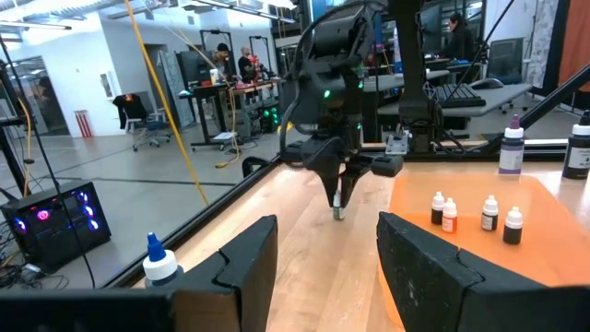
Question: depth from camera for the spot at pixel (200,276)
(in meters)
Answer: approx. 0.06 metres

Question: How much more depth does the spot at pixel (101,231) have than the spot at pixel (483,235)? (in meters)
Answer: approx. 1.76 metres

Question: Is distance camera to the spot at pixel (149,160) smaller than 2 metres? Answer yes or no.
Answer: no

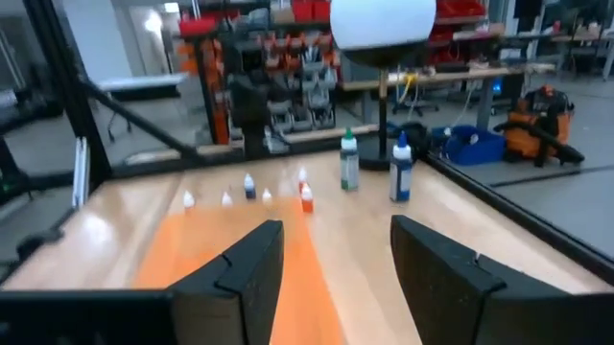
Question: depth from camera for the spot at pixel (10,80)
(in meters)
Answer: approx. 3.46 metres

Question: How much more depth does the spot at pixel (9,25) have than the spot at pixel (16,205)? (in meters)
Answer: approx. 0.88 metres

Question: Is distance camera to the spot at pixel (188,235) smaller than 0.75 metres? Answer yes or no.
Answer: yes

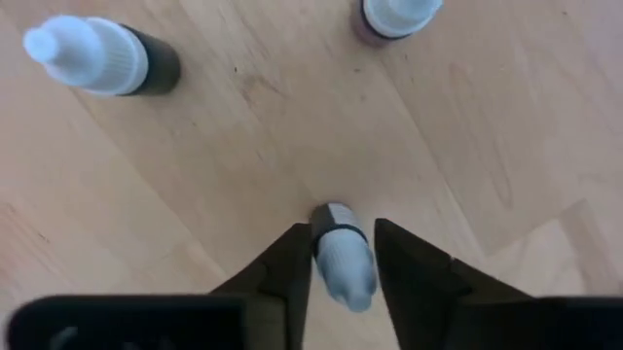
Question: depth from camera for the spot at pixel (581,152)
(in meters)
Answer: approx. 0.12 metres

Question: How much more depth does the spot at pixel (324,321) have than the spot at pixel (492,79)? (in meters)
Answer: approx. 0.02 metres

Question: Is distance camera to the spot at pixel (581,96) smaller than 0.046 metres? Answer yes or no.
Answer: no

